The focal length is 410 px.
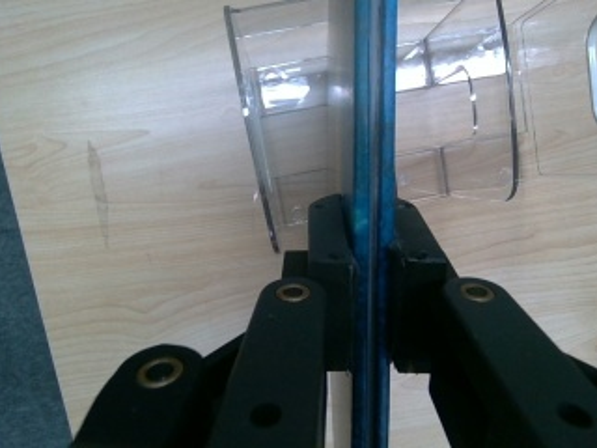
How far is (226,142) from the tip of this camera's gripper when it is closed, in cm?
27.5

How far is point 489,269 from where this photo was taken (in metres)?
0.386

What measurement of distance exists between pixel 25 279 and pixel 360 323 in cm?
115.1

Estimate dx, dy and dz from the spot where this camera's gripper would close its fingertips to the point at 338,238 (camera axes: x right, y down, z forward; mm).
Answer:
(-6, 1, -17)

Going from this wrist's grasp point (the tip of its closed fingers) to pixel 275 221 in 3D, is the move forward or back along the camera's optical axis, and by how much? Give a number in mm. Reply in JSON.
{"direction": "forward", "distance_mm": 262}

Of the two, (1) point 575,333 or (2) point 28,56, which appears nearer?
(2) point 28,56

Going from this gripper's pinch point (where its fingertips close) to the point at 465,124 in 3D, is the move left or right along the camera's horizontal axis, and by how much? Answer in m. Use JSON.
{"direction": "right", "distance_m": 0.139}

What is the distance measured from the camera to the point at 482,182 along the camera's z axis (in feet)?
1.229

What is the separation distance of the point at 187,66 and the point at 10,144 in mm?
166

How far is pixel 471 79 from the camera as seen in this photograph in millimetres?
362

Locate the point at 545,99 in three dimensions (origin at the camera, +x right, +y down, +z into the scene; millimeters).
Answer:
(232, -116, 366)

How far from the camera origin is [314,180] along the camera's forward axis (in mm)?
368

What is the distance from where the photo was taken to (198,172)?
36.6 cm

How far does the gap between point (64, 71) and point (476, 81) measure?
36.2 cm

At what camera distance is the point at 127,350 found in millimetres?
385

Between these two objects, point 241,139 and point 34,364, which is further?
point 34,364

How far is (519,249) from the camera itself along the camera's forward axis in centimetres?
38.4

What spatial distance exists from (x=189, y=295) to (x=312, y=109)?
0.204m

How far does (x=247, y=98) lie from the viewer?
357 millimetres

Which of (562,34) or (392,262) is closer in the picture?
(392,262)

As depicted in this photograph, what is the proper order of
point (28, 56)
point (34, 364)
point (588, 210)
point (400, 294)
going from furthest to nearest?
point (34, 364), point (588, 210), point (28, 56), point (400, 294)

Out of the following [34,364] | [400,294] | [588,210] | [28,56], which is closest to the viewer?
[400,294]

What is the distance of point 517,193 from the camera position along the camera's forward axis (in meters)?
0.377

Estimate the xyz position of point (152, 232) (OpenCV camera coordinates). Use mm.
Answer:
(-131, 8, 372)

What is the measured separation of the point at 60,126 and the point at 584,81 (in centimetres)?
47.7

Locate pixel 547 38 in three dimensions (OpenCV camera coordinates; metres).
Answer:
(0.229, -0.171, 0.358)
